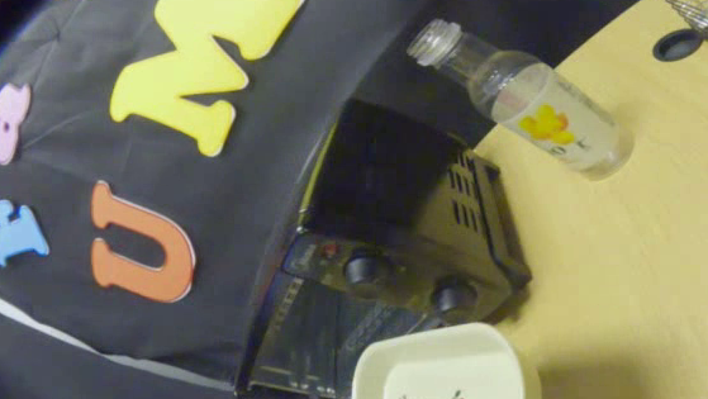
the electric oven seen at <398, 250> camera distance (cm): 27.8
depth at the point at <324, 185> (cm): 29.8
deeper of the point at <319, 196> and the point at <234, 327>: point at <234, 327>
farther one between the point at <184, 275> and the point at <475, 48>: point at <184, 275>
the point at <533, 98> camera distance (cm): 25.1
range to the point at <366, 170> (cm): 33.4
